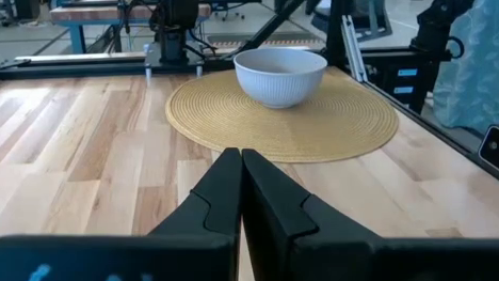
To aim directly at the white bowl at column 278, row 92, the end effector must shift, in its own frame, down.
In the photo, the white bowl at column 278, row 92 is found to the right of the gripper.
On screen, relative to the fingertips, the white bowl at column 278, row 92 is higher.
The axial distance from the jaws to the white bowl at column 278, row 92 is 41.2 cm.
